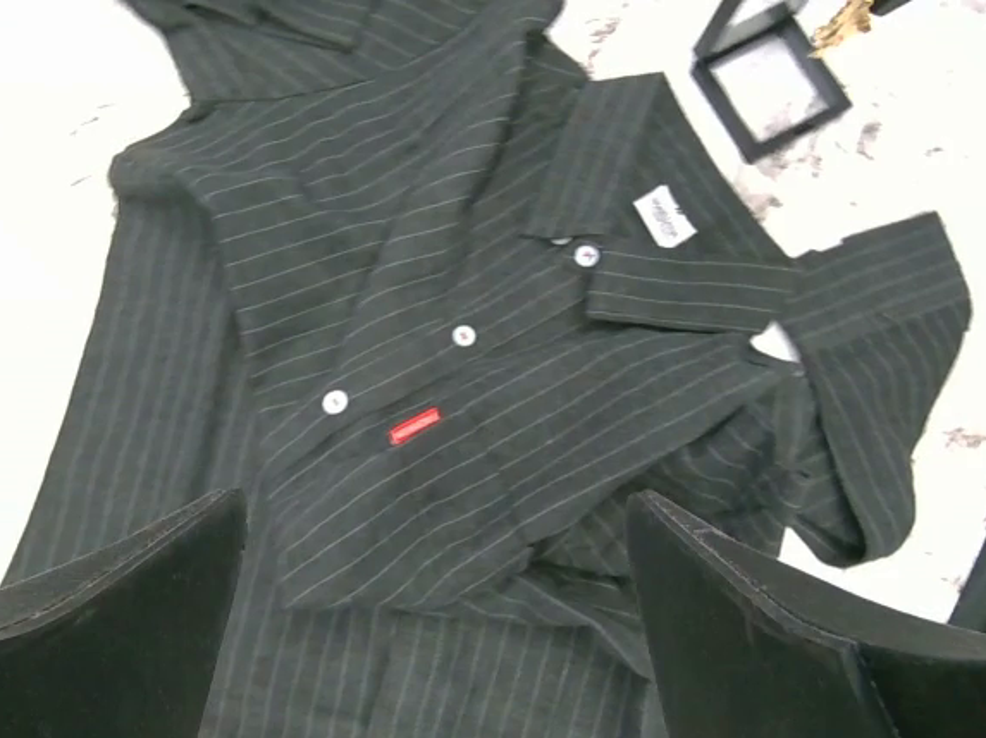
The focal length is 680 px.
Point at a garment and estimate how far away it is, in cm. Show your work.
Pixel: (382, 231)
Opposite edges: (86, 351), (907, 528)
Apparent span = √((907 − 86)² + (528 − 351)²) = 840 px
True span ≈ 44.6 cm
Distance from the camera = focal length × true span / apparent span = 680 × 44.6 / 840 = 36.1 cm
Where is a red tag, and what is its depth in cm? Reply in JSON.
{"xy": [410, 429], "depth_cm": 31.6}
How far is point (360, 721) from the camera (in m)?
0.344
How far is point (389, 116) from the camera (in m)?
0.387
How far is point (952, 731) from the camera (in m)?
0.053
